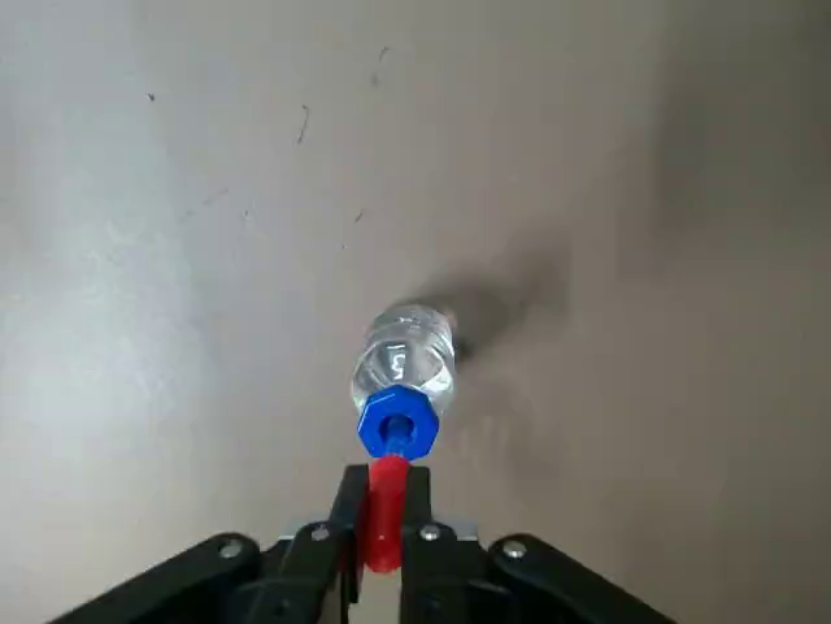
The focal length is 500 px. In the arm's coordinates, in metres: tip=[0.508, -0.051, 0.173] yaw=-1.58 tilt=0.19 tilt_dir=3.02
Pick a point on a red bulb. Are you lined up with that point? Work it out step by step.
Red bulb: at (386, 514)
Where the gripper would land: (401, 393)
Offset right in the picture ≈ 0.001 m
Offset up in the picture ≈ 0.009 m, ignoring height (the point only appears below the landing spot because of the viewpoint)
Picture right, in the arm's axes = (cos(yaw), sin(yaw)) = (cos(-1.58), sin(-1.58)) = (-0.009, -1.000)
Picture up, in the arm's axes = (-sin(yaw), cos(yaw)) = (1.000, -0.009)
Move = offset right × picture right + offset up × picture up = 0.001 × (-0.009, -1.000) + 0.009 × (1.000, -0.009) = (0.009, -0.001) m
Goal = tip + move = (0.508, -0.051) + (0.009, -0.001) = (0.517, -0.052) m
Length of the move = √(0.009² + (-0.001)²) = 0.009 m
Lined up (within 0.02 m)? 0.009 < 0.02, so yes
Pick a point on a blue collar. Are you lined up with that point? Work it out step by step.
Blue collar: at (396, 421)
Where the gripper would land: (401, 393)
Offset right in the picture ≈ -0.003 m
Offset up in the picture ≈ -0.015 m
Picture right, in the arm's axes = (cos(yaw), sin(yaw)) = (cos(-1.58), sin(-1.58)) = (-0.009, -1.000)
Picture up, in the arm's axes = (-sin(yaw), cos(yaw)) = (1.000, -0.009)
Move = offset right × picture right + offset up × picture up = -0.003 × (-0.009, -1.000) + (-0.015) × (1.000, -0.009) = (-0.015, 0.003) m
Goal = tip + move = (0.508, -0.051) + (-0.015, 0.003) = (0.493, -0.048) m
Length of the move = √((-0.015)² + 0.003²) = 0.015 m
Lined up (within 0.02 m)? 0.015 < 0.02, so yes
